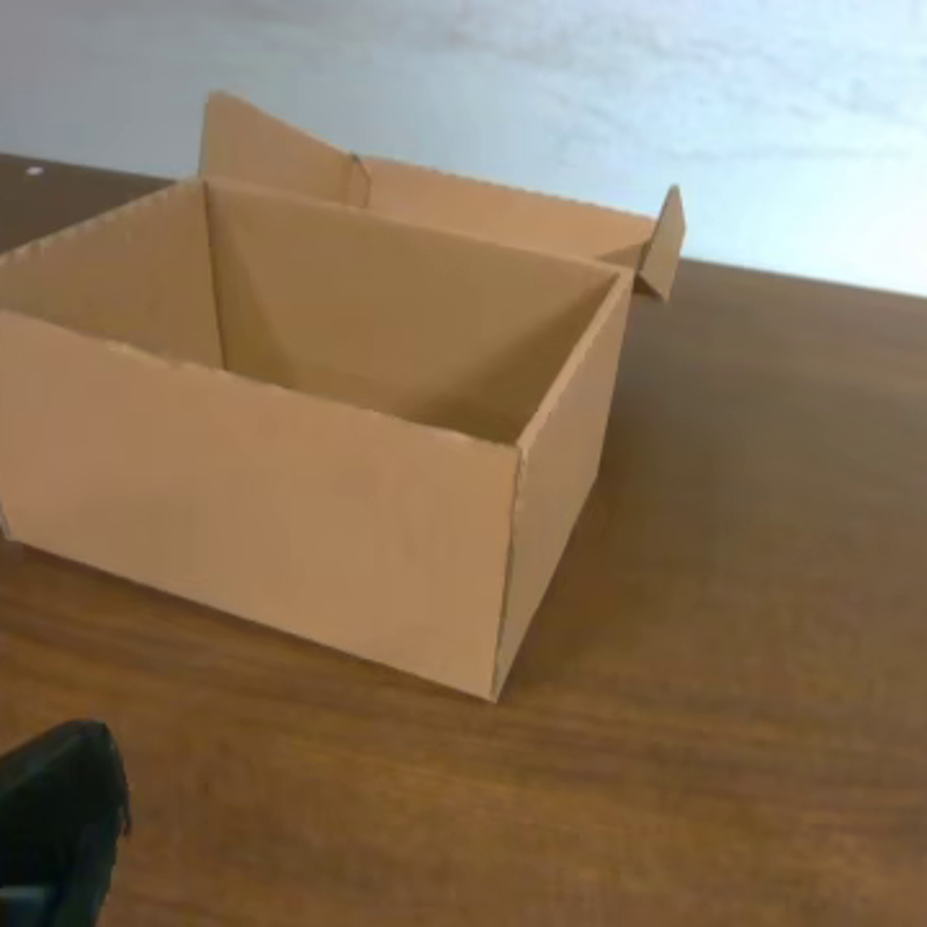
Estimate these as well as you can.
Tell me how far the end effector's fingertips are from the tan cardboard container @ x=336, y=467.
Answer:
Roughly 15.3 centimeters
